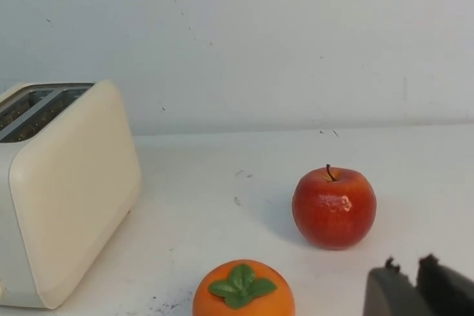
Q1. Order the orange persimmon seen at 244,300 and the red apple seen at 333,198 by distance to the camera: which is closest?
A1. The orange persimmon

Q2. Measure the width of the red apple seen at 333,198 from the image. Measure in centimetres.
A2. About 8.0 centimeters

